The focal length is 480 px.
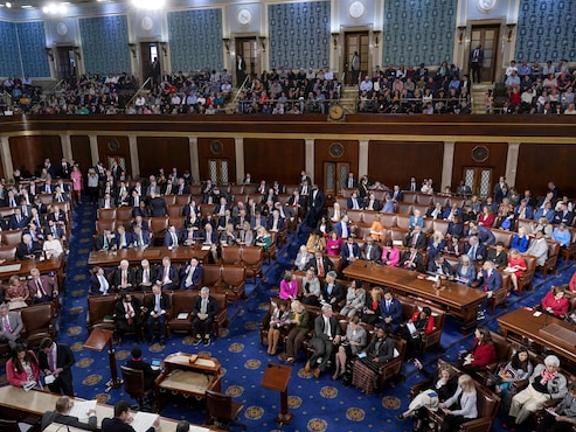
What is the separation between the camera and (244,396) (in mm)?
7376

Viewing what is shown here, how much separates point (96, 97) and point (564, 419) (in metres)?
21.1

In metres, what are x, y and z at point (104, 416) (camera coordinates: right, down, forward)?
(-2.13, 2.33, 5.62)

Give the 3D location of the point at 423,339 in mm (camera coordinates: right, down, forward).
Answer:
(2244, 2040, 7969)

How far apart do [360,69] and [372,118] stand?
4.80 metres

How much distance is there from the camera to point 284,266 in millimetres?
12318

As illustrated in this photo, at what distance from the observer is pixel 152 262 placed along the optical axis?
10.9 meters

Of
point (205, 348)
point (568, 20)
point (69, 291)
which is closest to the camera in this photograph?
point (205, 348)

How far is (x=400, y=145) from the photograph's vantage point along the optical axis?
16982mm

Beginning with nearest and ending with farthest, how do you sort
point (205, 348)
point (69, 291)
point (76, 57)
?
point (205, 348)
point (69, 291)
point (76, 57)

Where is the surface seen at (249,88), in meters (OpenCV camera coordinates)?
(-1.68, -5.57, 21.07)

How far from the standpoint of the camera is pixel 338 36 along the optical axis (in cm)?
2029

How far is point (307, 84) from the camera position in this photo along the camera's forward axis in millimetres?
18524

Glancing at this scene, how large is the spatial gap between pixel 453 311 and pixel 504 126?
28.8 feet

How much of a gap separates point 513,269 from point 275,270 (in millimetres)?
5439

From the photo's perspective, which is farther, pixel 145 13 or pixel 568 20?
pixel 145 13

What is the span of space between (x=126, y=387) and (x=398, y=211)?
9.60 m

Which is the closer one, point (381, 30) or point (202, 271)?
point (202, 271)

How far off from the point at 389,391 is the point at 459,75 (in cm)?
1483

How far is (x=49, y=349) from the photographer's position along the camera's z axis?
22.3ft

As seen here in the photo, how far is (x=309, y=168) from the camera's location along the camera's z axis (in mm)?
18266

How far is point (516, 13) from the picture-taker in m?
17.8

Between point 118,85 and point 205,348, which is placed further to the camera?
point 118,85
